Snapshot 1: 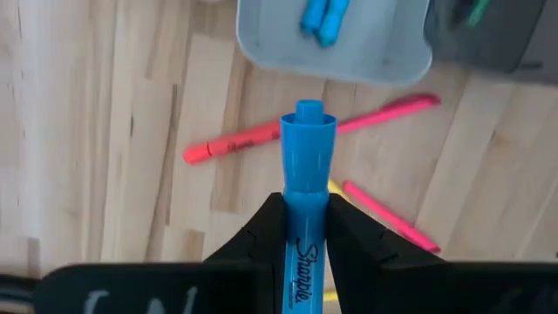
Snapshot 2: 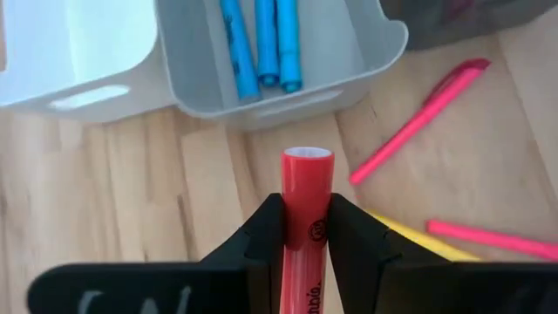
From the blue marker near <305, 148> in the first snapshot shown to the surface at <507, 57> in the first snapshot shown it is 12 in.
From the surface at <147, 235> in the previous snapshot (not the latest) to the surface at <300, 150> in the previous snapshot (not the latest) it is 12 in.
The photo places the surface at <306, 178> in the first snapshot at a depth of 3 in.
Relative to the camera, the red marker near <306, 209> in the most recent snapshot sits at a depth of 4 in.
